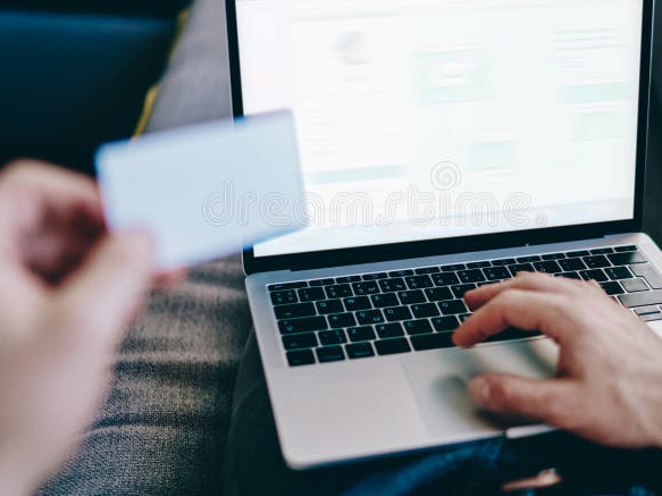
From the camera's point of view, is the laptop more than 100 centimetres away? no
How far into the scene is point column 214, row 380, counting from the camera? Measure in cm. Round it. Tell me briefly. Maybe 84 centimetres.
So how far away from us is the laptop keyboard in this picture? Measure in cm. Round it. Tell me briefly. 84 centimetres, roughly.
